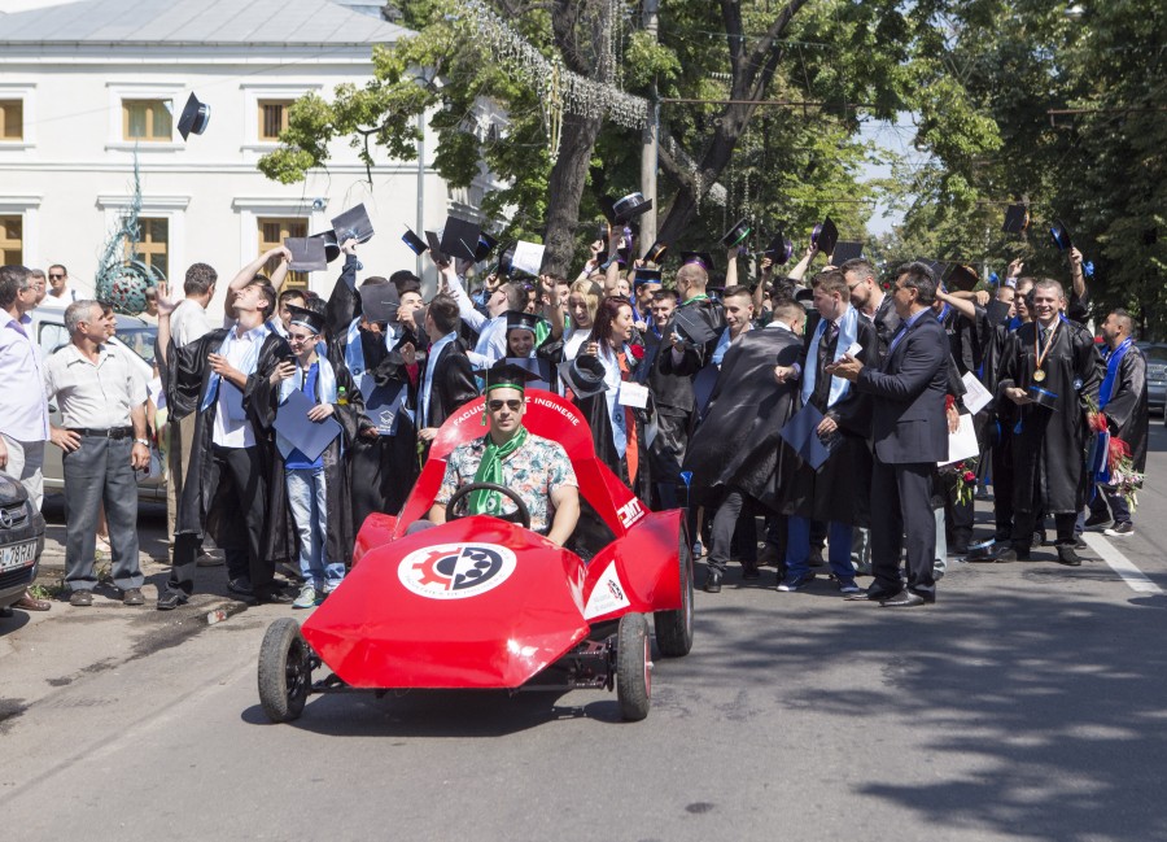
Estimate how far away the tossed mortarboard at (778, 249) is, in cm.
1340.6
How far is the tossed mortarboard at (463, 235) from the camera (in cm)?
1097.7
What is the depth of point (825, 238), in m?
12.734
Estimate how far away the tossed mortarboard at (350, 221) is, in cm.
1078.1
